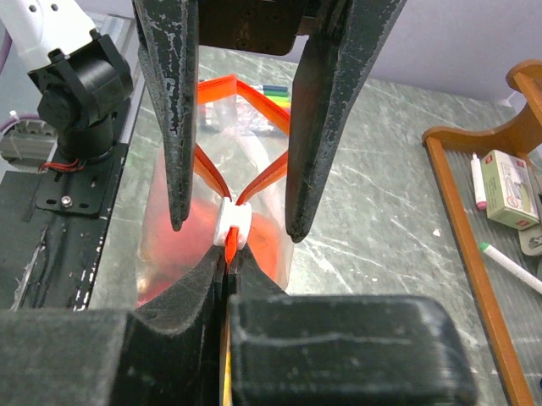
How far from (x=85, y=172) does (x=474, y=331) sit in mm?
507

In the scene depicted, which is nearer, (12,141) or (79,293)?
(79,293)

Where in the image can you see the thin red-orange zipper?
(262, 97)

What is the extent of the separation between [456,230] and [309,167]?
48.4 centimetres

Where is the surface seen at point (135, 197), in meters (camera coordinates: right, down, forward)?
(-0.164, -0.007, 0.435)

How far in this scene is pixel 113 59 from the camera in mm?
351

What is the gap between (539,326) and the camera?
475mm

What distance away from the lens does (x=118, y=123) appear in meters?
0.479

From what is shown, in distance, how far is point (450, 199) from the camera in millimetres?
543

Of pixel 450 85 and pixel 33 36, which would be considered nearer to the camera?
pixel 33 36

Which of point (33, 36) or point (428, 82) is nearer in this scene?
point (33, 36)

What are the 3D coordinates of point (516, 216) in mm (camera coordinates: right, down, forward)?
(336, 19, 526)

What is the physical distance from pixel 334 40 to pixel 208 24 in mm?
59

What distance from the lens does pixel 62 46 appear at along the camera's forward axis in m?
0.315

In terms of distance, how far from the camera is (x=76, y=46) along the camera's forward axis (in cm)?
32.4

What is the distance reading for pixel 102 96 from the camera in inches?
13.69

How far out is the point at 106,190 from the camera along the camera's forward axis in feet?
1.395

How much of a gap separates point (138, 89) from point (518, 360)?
0.597 metres
